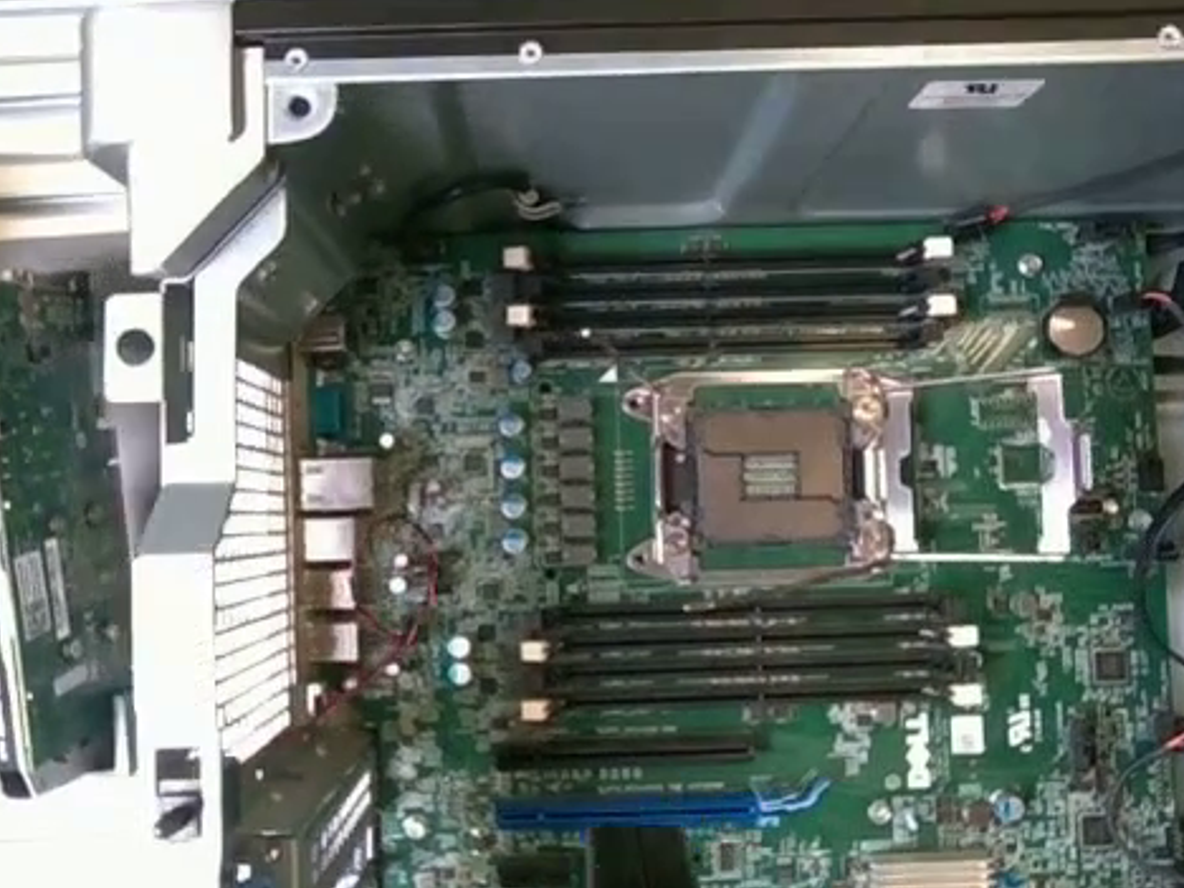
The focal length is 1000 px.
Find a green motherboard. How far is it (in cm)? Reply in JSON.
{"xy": [669, 588], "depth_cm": 35.7}
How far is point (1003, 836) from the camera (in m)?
0.354
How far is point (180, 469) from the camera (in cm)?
22.2
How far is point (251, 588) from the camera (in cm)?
28.4
